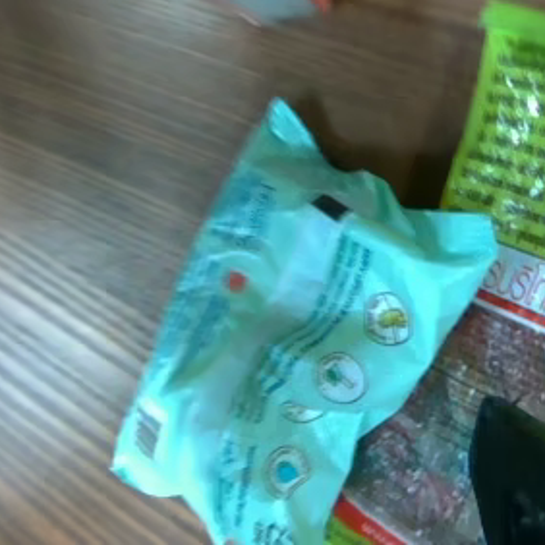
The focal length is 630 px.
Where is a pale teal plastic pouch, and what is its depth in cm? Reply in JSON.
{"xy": [331, 277], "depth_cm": 15.5}
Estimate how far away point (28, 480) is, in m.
0.240
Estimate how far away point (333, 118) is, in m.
0.186
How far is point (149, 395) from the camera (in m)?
0.181
